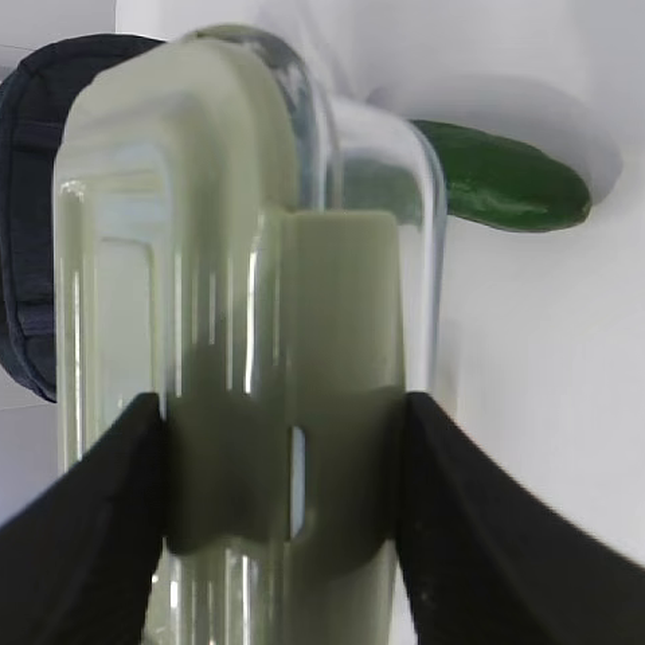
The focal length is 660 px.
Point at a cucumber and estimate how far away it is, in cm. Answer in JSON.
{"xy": [503, 184], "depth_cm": 26.6}
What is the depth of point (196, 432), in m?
0.10
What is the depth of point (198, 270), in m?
0.10
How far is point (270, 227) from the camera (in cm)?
9.7
